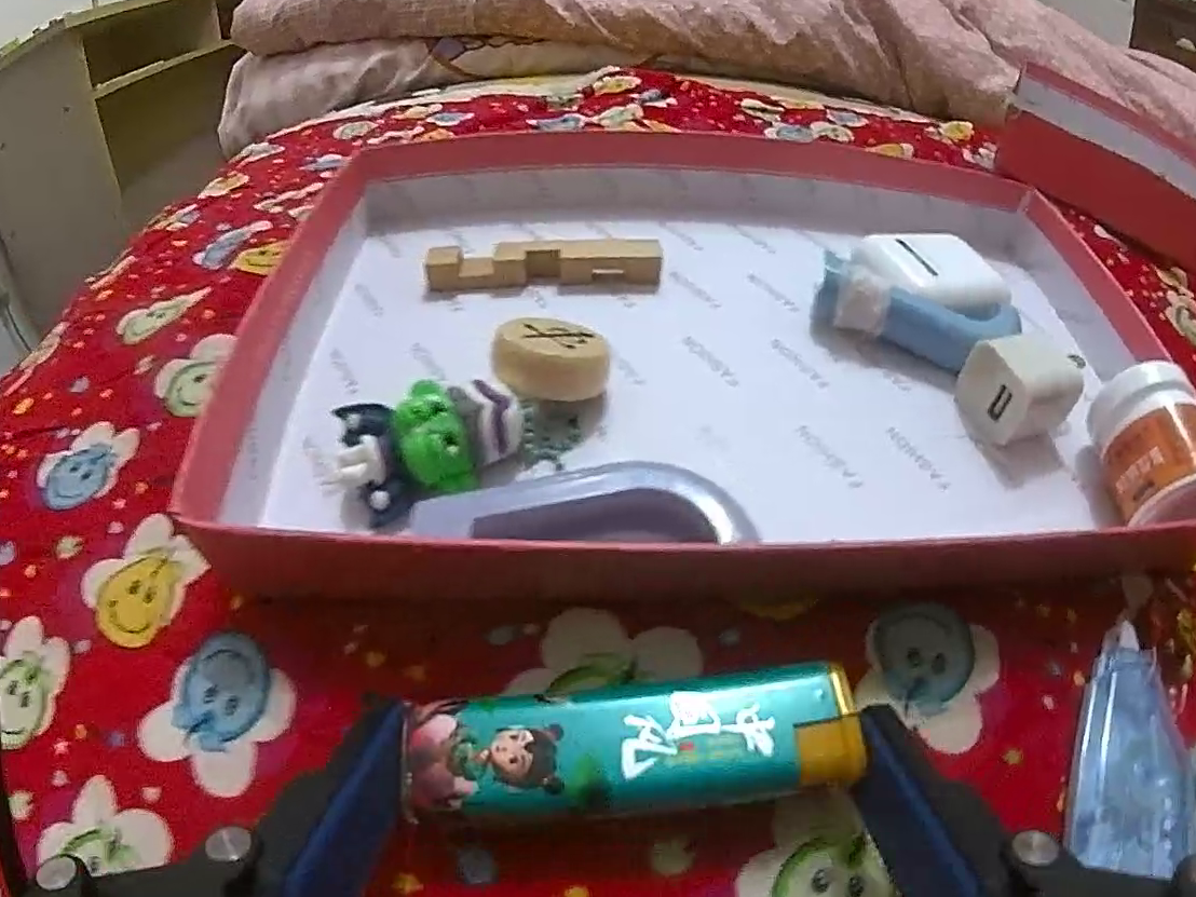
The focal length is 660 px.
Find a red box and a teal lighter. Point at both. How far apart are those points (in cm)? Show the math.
Red box: pixel (709, 560), depth ≈ 12.1 cm
Teal lighter: pixel (634, 752), depth ≈ 10.6 cm
Offset across the image ≈ 3.4 cm
Depth offset = 12.1 - 10.6 = 1.5 cm
Distance = √(offset across the image² + depth offset²) = √(3.4² + 1.5²) = 3.7 cm
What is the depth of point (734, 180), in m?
0.226
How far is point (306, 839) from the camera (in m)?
0.074
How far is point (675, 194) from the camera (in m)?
0.230
